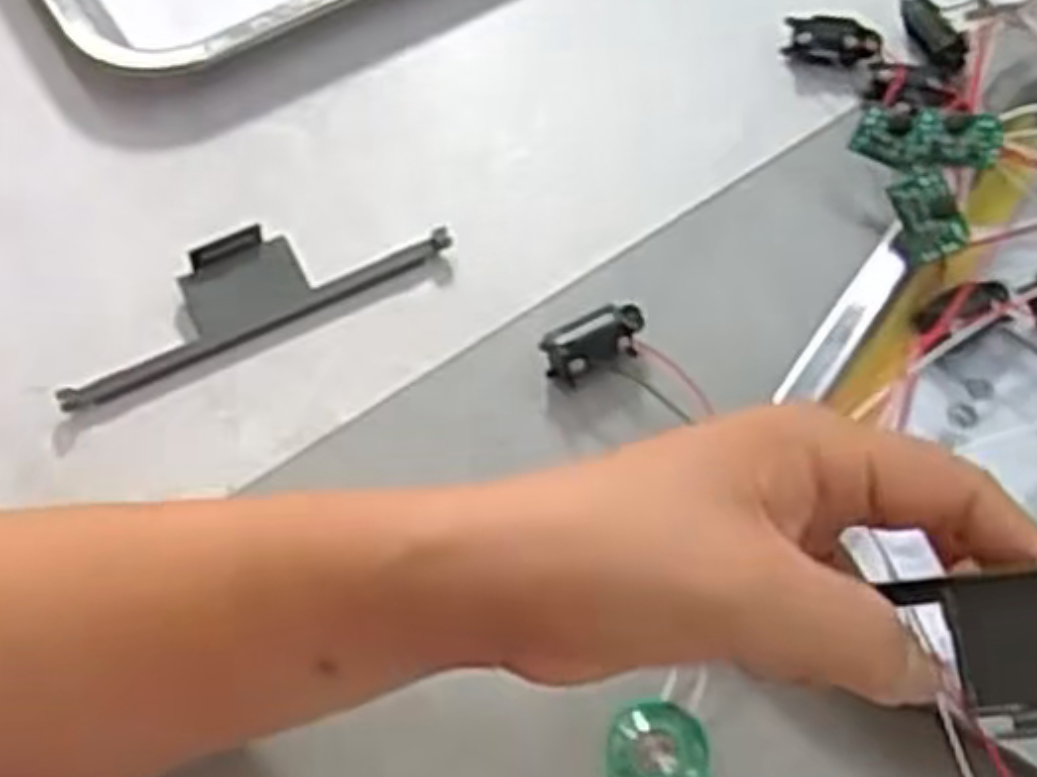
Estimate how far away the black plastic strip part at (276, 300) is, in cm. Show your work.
Edge pixels: (55, 398), (446, 227)
Actual size: about 14.5 cm
Size in pixels = sqrt((446 - 55)^2 + (398 - 227)^2) = 427 px
Focal length: about 1360 px
Depth = focal length * actual size / size in pixels = 1360 * 14.5 / 427 = 46.2 cm
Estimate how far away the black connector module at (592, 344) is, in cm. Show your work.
Edge pixels: (546, 369), (645, 319)
Actual size: about 3.6 cm
Size in pixels = sqrt((645 - 546)^2 + (369 - 319)^2) = 111 px
Depth = focal length * actual size / size in pixels = 1360 * 3.6 / 111 = 44.1 cm
